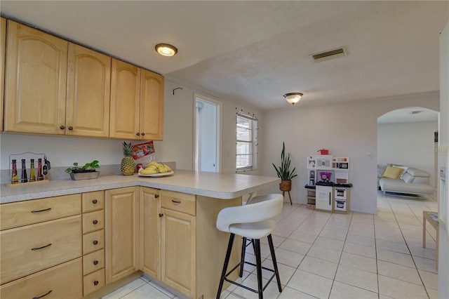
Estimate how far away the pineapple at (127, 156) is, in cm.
223.2
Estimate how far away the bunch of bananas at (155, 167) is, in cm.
212.1
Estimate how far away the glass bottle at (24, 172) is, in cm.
168.2
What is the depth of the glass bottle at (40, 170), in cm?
175.9
